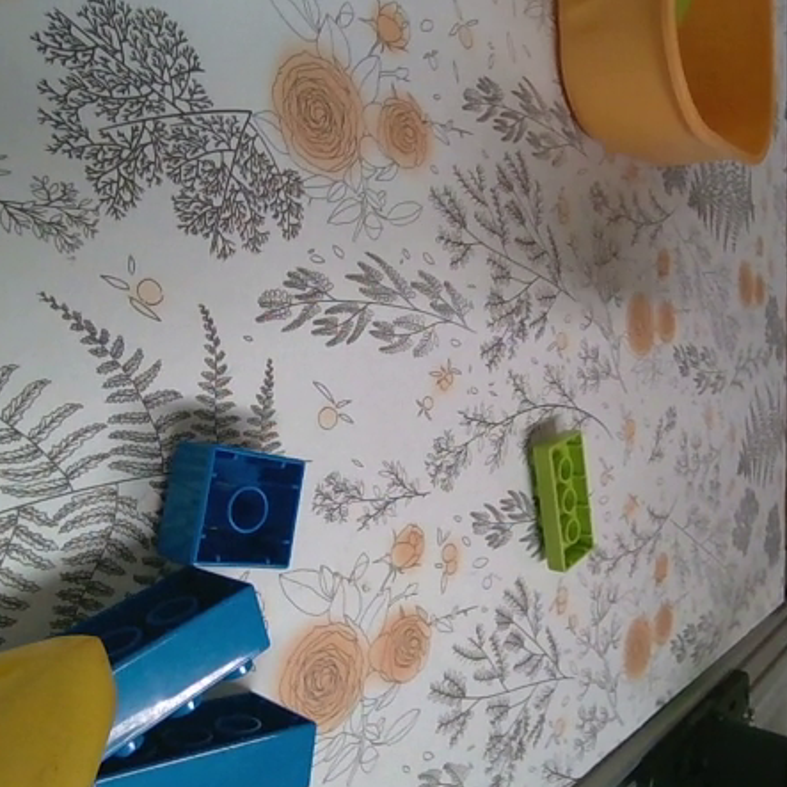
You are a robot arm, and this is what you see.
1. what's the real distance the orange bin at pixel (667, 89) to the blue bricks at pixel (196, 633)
29.7 cm
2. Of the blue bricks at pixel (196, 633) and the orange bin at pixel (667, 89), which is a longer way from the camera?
the orange bin
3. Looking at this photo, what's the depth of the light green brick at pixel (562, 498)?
33.7 cm
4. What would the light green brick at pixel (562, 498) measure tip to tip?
7.0 cm
